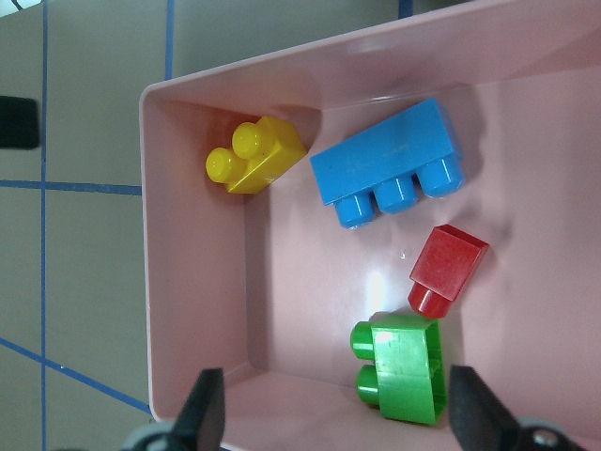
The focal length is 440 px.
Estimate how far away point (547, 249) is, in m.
0.268
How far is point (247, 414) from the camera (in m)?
0.313
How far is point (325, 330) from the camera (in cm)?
35.3
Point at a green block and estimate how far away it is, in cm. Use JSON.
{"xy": [404, 382], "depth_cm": 28.6}
